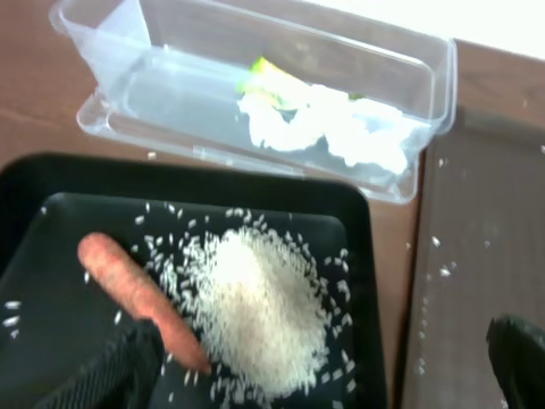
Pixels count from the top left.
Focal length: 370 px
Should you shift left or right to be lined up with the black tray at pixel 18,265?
left
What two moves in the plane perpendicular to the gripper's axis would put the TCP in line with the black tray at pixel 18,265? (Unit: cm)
21.7 centimetres left / 8.1 centimetres down
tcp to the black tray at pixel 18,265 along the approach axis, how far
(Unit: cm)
about 14.4 centimetres
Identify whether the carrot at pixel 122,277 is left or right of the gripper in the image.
left
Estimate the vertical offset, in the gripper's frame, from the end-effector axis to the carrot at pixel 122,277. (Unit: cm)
7.6 centimetres down
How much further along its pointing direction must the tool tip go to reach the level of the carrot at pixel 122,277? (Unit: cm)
about 12.4 centimetres
